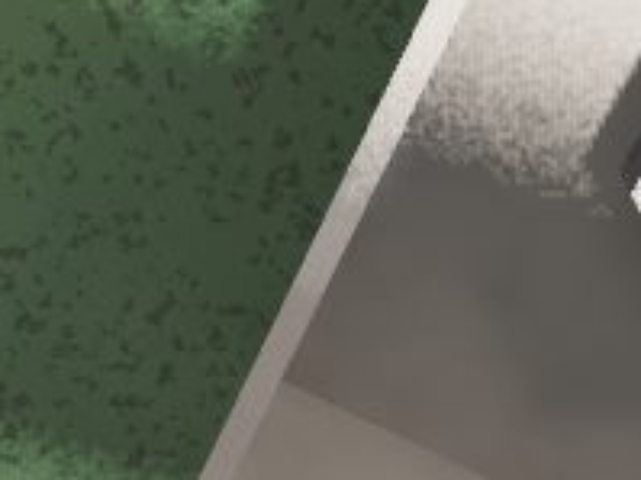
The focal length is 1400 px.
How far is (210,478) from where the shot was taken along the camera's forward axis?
16.0cm

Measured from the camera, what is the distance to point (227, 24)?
225 millimetres

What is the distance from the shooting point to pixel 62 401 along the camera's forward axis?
243 millimetres

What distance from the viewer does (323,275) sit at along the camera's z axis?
0.153 metres
